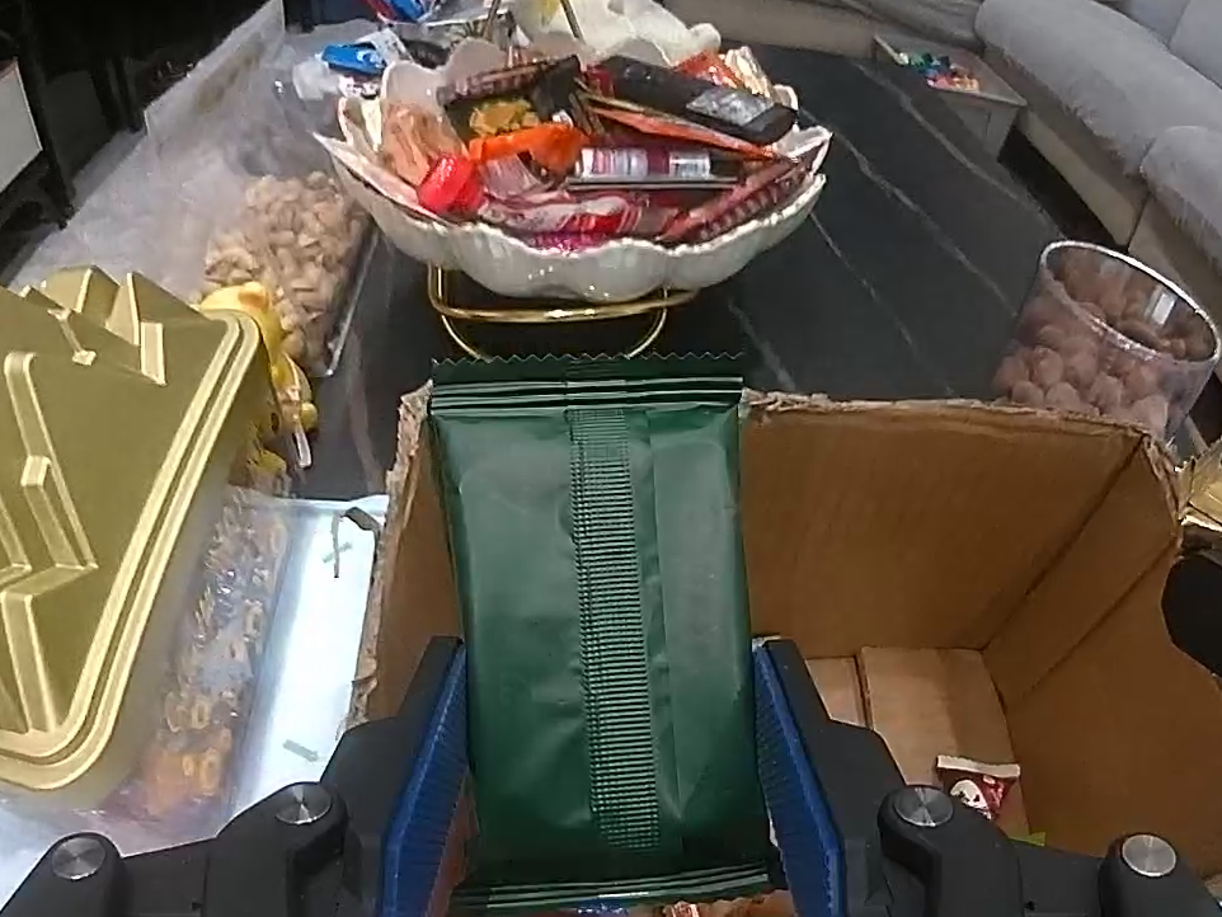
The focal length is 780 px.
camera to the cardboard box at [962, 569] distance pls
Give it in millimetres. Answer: 263 millimetres.
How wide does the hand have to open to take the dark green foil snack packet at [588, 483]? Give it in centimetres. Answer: 4.3 centimetres.
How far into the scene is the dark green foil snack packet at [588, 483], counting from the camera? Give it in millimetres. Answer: 124 millimetres.
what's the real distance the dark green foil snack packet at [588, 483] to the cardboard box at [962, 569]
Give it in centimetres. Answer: 19.5 centimetres.
